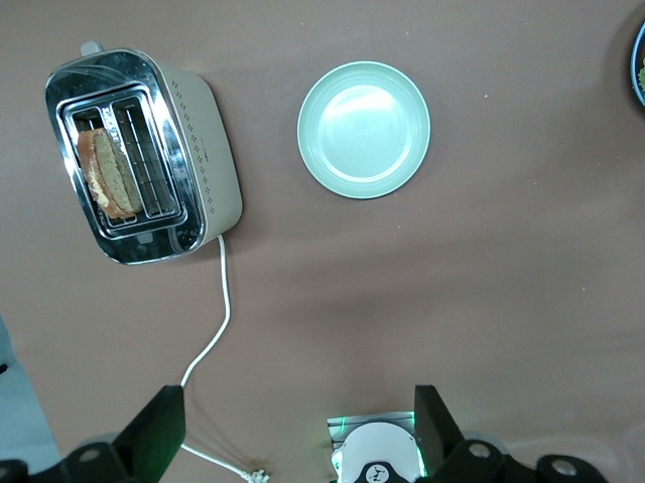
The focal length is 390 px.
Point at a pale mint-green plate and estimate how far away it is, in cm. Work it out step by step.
Pixel: (363, 130)
Edge pixels: (363, 61), (363, 199)
Size in pixels = 199 − 61 = 138 px
True size ≈ 20.1 cm
Depth = focal length × true size ÷ size in pixels = 390 × 20.1 ÷ 138 = 56.8 cm
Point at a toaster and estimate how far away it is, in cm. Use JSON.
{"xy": [142, 155], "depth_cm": 47.6}
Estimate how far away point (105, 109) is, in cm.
45.0
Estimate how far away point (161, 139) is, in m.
0.451
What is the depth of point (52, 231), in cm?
69.2
